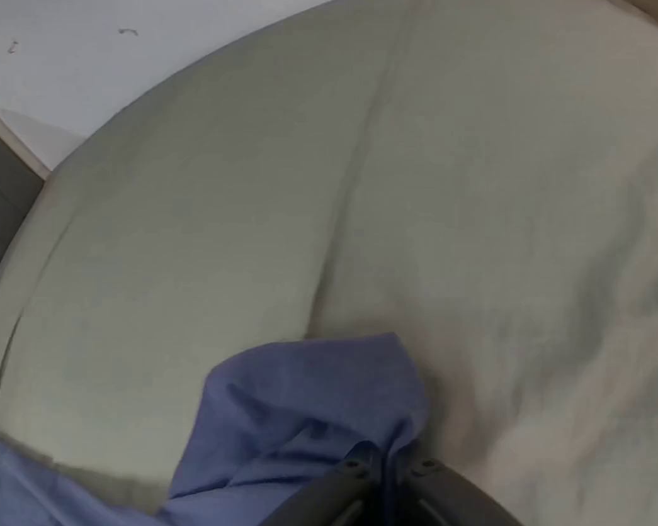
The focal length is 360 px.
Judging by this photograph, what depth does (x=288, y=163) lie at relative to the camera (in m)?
0.274

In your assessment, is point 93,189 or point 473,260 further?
point 93,189

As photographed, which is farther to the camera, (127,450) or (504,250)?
(127,450)

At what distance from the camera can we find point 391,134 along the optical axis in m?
0.245

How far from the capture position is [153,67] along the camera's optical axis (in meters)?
0.747

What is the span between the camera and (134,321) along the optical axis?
24.9 centimetres

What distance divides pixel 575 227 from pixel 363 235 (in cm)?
11.5

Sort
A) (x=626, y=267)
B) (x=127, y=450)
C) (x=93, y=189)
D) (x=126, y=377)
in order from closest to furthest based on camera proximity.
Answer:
(x=626, y=267)
(x=127, y=450)
(x=126, y=377)
(x=93, y=189)

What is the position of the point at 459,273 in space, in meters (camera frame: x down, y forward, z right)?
(0.004, 0.163, 0.062)

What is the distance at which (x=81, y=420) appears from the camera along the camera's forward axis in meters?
0.220

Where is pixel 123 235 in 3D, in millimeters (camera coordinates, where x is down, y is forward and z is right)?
(-33, 340, -216)

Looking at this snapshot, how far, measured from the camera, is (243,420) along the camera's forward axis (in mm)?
148

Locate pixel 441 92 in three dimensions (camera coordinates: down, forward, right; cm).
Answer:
(-13.8, 25.7, 8.5)

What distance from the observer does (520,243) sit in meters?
0.158

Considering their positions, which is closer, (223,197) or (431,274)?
(431,274)

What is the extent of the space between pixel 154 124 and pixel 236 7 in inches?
13.65

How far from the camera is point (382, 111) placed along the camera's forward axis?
27.0 cm

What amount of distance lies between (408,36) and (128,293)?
15.18 inches

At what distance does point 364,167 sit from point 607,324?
174 millimetres

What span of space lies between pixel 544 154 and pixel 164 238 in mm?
294

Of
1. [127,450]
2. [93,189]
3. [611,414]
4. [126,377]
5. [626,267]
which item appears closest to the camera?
[611,414]

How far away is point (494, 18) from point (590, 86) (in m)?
0.189

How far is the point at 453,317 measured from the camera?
5.98 inches
